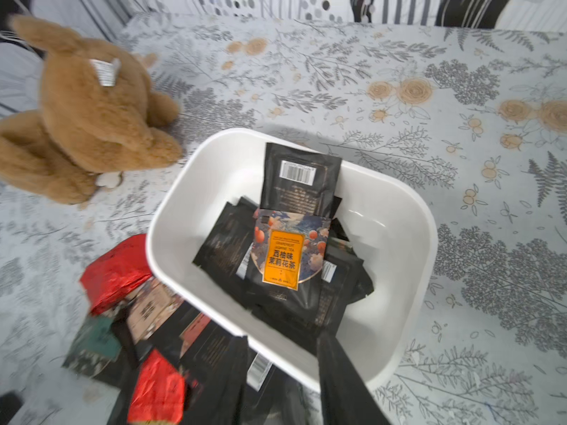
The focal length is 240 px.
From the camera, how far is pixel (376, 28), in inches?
13.8
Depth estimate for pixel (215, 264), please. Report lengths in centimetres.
26.6
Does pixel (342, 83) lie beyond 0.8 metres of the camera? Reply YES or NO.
NO
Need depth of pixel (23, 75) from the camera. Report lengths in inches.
17.5
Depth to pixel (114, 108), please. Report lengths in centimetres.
26.5
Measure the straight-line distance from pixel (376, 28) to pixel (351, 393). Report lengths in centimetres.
43.1
